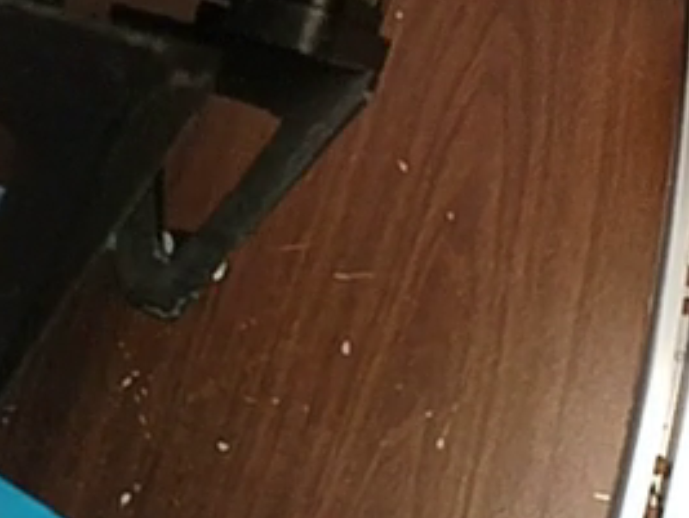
Does the point at [246, 57] lie farther from the camera than the point at [545, 137]? Return a boolean. false
Camera-to-point at [571, 264] range? Give it in centimetres. Round it. Write numbers in words. thirty-seven centimetres
I'd like the distance from the camera to the point at [481, 235]. Give it in centimetres. Round it. Write numbers in words. thirty-eight centimetres
Tell me how far it is between the point at [481, 235] and the point at [643, 137]. Give it in centimetres. Round it. Write numbers in words. ten centimetres
Could you estimate how far the point at [465, 171] is from the camera? Give it in centimetres. Round it. Write numbers in words. thirty-nine centimetres
Let me know the depth of the point at [643, 137]. Give it in centimetres. Round it. Write numbers in words. thirty-nine centimetres
What is the Euclidean distance between the point at [545, 137] and the point at [81, 336]? Give it in centimetres. Round it. Write numbers in words. twenty-three centimetres
